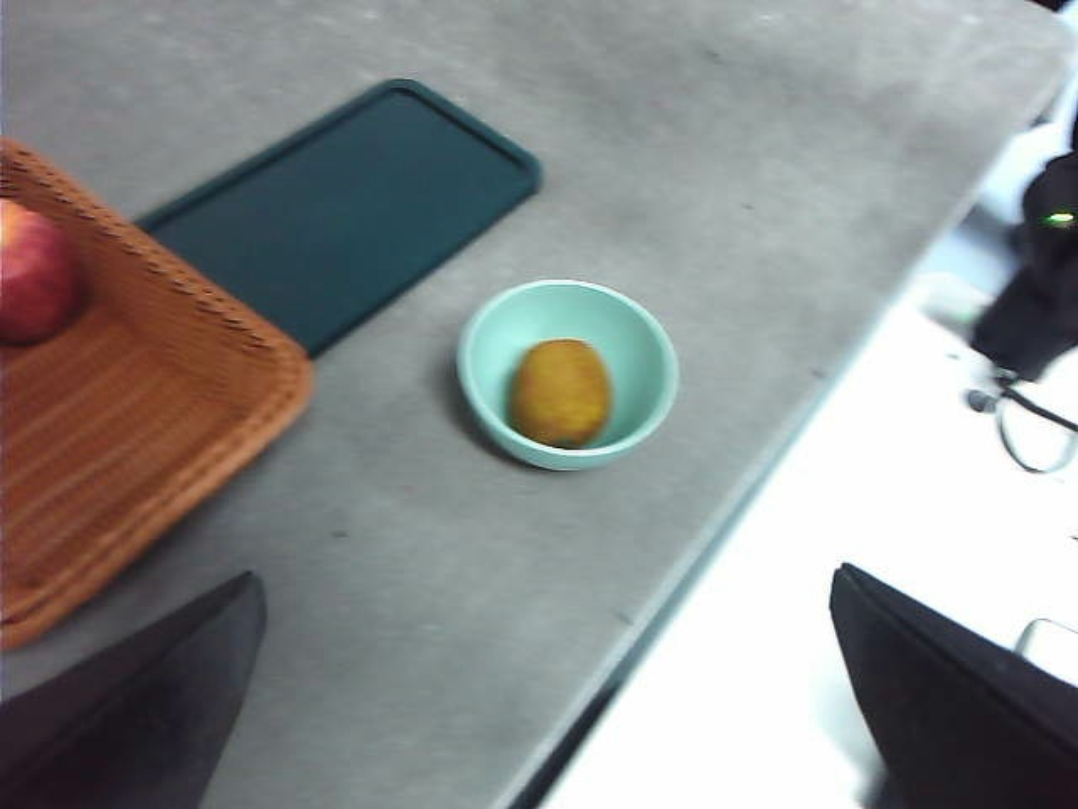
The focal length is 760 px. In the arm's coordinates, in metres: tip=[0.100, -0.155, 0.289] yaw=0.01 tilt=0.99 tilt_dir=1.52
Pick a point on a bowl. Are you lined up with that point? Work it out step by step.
Bowl: pixel (568, 375)
Going straight down, the gripper lands: below the picture
Error right in the picture ≈ 0.027 m
Error up in the picture ≈ 0.219 m
Picture right, in the arm's axes = (cos(yaw), sin(yaw)) = (cos(0.01), sin(0.01)) = (1.000, 0.010)
Picture up, in the arm's axes = (-sin(yaw), cos(yaw)) = (-0.010, 1.000)
Move = error right * picture right + error up * picture up = 0.027 * (1.000, 0.010) + 0.219 * (-0.010, 1.000) = (0.025, 0.219) m
New position = tip + move = (0.100, -0.155) + (0.025, 0.219) = (0.125, 0.064) m
Distance to move = sqrt(0.025^2 + 0.219^2) = 0.220 m
Lined up (within 0.02 m)? 0.220 >= 0.02, so no
